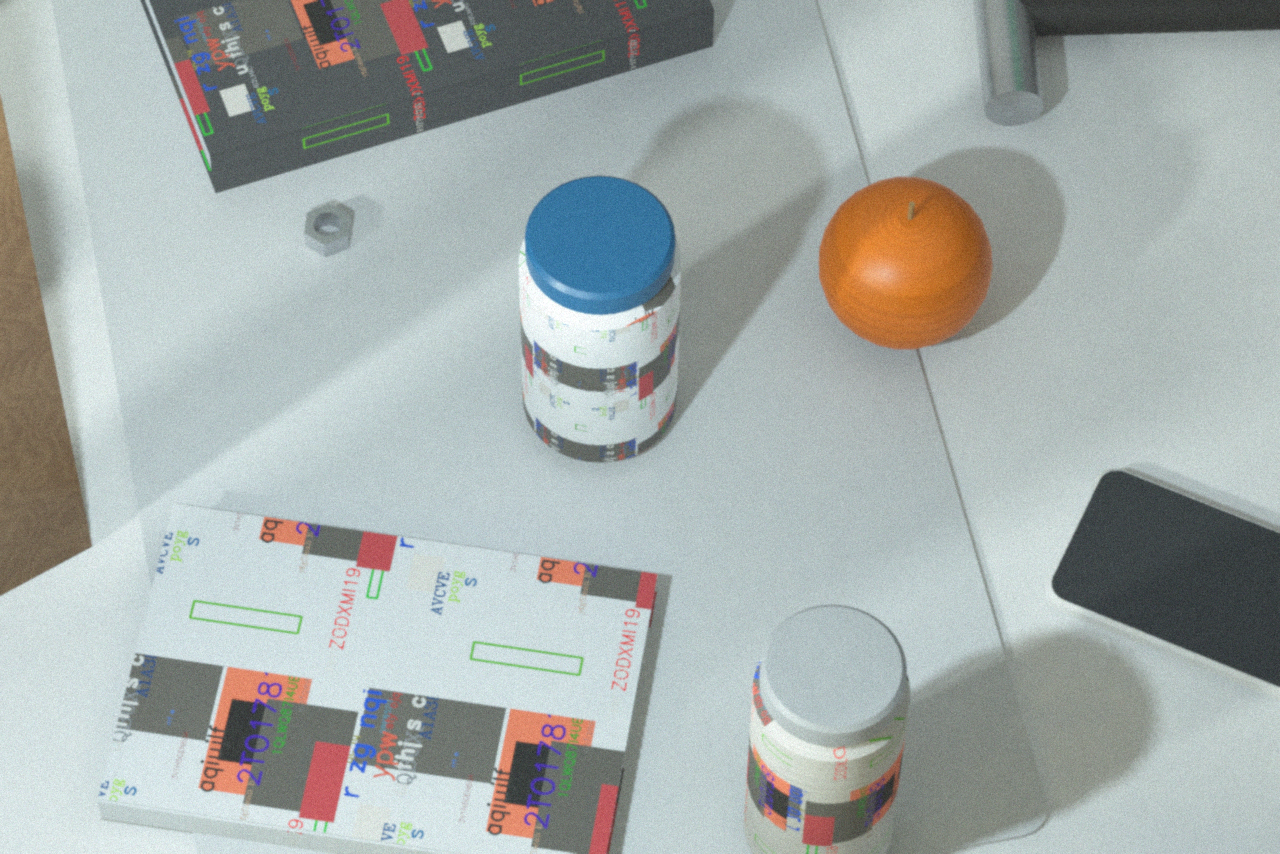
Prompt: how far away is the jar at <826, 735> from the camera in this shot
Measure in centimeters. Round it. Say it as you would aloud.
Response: one hundred fifty-seven centimetres

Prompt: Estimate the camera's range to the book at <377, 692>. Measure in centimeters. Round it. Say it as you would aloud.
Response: one hundred seventy-one centimetres

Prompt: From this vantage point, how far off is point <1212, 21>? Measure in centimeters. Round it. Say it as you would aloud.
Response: one hundred ninety centimetres

